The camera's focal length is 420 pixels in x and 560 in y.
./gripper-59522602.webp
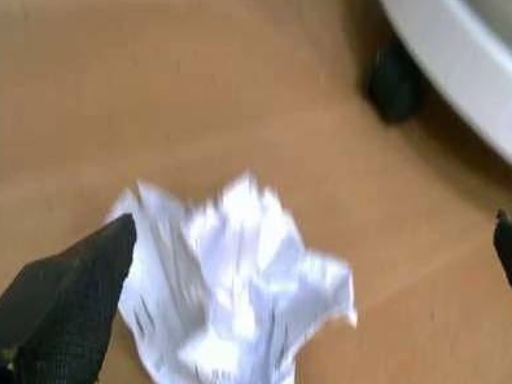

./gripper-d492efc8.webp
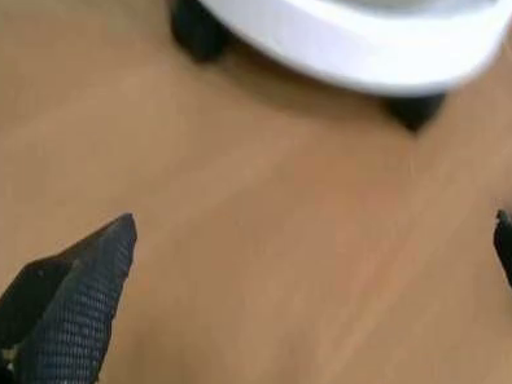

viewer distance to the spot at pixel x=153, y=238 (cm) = 34
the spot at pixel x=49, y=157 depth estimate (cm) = 36
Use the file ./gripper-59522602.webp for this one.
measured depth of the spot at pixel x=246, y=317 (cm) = 24
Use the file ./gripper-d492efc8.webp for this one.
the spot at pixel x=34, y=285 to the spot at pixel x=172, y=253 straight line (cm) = 24
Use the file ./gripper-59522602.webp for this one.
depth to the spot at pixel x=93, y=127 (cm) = 30
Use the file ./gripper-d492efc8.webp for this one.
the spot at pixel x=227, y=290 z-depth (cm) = 32
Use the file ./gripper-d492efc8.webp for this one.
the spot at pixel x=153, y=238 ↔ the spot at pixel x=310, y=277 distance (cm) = 13
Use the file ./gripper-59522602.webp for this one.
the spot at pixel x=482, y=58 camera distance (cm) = 31
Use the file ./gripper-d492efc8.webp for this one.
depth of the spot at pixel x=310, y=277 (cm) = 34
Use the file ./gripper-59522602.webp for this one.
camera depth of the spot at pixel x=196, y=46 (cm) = 37
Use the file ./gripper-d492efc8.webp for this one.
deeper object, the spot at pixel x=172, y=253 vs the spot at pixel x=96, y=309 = spot at pixel x=172, y=253
